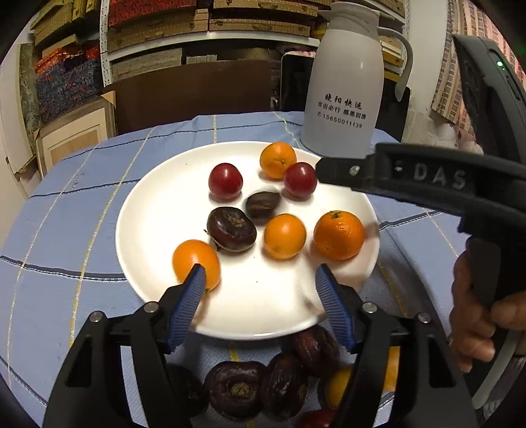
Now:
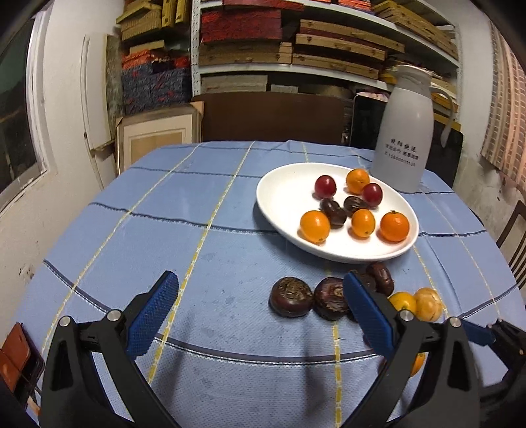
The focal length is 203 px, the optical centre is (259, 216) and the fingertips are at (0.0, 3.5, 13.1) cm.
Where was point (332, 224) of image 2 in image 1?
[230, 252]
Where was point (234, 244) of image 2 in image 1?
[104, 304]
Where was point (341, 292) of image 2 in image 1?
[244, 388]
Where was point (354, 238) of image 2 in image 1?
[272, 263]
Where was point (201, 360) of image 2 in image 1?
out of view
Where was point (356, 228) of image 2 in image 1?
[272, 248]
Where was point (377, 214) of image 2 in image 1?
[310, 211]
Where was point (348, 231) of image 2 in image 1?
[261, 253]
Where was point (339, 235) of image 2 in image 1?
[245, 266]
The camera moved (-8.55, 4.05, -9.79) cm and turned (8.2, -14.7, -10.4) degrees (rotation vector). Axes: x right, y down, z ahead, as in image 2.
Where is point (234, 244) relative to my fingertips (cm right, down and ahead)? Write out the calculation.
Same point in image 1: (104, 304)
Lens distortion: too large to triangulate
Estimated depth ≈ 25.2 cm
Right of the camera = (x − centre x) × depth / focal length = (234 − 259) × 25.2 / 203 = -3.1 cm
Down from the camera = (y − centre y) × depth / focal length = (244 − 216) × 25.2 / 203 = 3.5 cm
Offset = (right, down, depth) − fingertips = (-3.1, 3.5, 25.2) − (0.0, 3.5, 13.1) = (-3.1, 0.0, 12.1) cm
Between the fingers? no
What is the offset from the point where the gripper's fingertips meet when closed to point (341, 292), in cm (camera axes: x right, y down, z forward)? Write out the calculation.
Same point in image 1: (244, 388)
Lens distortion: too large to triangulate
Estimated depth ≈ 17.3 cm
Right of the camera ≈ 7.8 cm
Down from the camera ≈ 7.2 cm
Offset = (right, down, depth) − fingertips = (7.8, 7.2, 17.3) − (0.0, 3.5, 13.1) = (7.8, 3.7, 4.2) cm
Between the fingers? no
